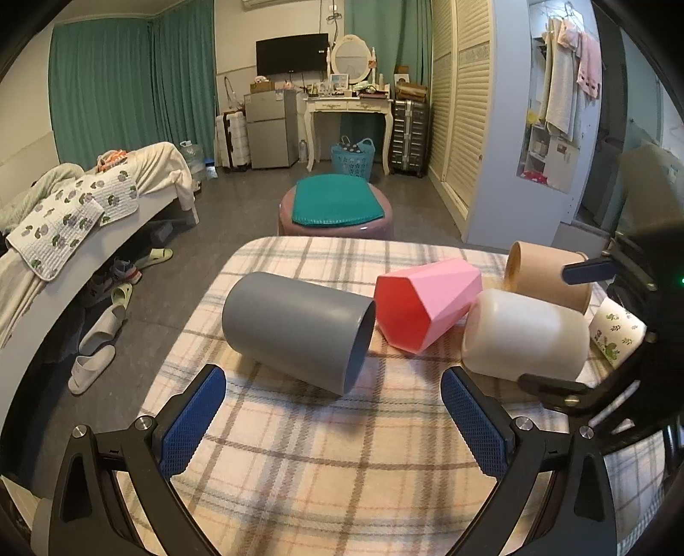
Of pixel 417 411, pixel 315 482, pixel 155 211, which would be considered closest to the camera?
pixel 315 482

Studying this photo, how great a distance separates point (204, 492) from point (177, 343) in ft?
0.475

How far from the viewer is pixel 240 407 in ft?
0.583

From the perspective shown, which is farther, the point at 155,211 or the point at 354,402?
the point at 155,211

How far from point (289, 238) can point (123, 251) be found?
145.9cm

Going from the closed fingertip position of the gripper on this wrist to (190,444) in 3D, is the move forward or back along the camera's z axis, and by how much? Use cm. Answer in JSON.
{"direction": "back", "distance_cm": 6.0}

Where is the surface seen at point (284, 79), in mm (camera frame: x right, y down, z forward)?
(-479, -2135, 1962)

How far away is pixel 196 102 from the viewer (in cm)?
218.7

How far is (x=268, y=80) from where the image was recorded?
181.6 cm

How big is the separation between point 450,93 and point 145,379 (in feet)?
7.770

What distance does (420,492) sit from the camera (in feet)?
0.417

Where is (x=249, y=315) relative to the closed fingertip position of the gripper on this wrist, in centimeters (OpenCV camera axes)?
(-5.5, -2.0, 3.9)

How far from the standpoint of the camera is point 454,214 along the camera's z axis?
4.809 feet

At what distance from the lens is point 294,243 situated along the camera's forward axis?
1.127ft

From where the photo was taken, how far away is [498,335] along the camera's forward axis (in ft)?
0.504

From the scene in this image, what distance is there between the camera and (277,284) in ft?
0.583

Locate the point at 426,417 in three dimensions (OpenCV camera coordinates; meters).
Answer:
(0.069, 0.091, 0.169)

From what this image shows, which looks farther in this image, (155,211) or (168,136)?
(168,136)

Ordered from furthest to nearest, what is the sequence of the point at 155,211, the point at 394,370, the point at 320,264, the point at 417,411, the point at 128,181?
the point at 155,211, the point at 128,181, the point at 320,264, the point at 394,370, the point at 417,411

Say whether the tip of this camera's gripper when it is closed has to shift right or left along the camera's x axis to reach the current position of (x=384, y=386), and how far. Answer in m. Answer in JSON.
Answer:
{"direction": "right", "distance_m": 0.040}

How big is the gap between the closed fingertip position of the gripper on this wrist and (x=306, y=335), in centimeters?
3.0

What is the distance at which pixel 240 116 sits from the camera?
1982 mm

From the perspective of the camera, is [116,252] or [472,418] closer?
[472,418]

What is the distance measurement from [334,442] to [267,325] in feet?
0.300

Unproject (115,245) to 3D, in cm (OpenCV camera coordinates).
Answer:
(-98.6, -21.6, 87.9)

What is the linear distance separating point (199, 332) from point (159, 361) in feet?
2.498

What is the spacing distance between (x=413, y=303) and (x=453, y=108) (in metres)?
1.914
